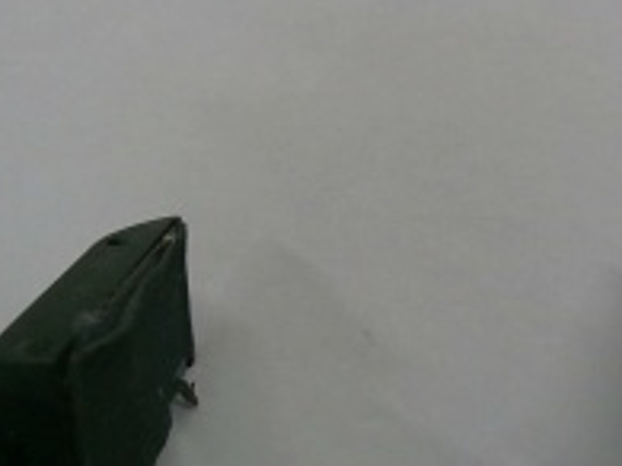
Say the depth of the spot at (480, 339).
10.5 cm
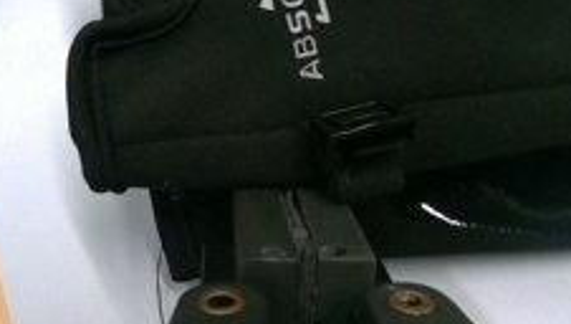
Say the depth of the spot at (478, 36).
11.8 cm
